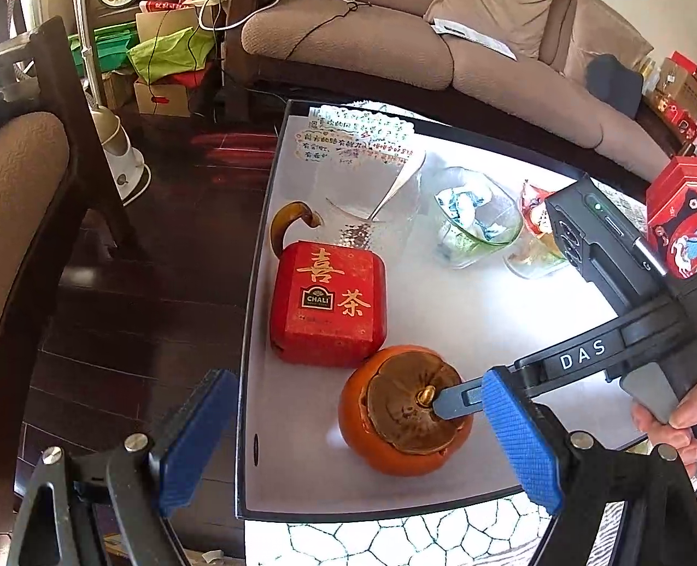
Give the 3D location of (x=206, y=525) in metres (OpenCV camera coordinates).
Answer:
(-0.265, 0.446, 0.463)

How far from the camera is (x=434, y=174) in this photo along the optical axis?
30.4 cm

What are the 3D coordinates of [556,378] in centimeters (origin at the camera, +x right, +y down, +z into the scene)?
(8.1, 3.8, 11.0)

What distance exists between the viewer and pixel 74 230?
18.99 inches

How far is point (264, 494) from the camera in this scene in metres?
0.19

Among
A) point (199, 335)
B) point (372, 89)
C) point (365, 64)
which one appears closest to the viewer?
point (199, 335)

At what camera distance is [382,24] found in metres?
0.78

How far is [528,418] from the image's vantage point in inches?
3.13

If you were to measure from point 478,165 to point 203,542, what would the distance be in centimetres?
72.9

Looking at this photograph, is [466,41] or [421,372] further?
[466,41]

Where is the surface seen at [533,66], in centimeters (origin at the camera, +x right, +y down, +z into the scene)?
(67.8, -80.4, 92.0)

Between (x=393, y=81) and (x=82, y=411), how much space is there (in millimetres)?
1131

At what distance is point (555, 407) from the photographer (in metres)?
0.27

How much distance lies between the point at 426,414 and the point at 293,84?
986 mm

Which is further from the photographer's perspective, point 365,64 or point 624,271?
point 365,64

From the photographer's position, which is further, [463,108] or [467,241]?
[463,108]

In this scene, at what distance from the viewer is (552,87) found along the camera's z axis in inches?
33.50

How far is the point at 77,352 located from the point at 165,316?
24.2 cm

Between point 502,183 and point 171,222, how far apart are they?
0.77m

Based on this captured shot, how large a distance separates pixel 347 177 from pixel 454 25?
1081 millimetres

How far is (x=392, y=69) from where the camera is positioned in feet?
2.61

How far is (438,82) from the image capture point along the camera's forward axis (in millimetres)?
821

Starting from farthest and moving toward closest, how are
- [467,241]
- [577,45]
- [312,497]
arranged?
1. [577,45]
2. [467,241]
3. [312,497]
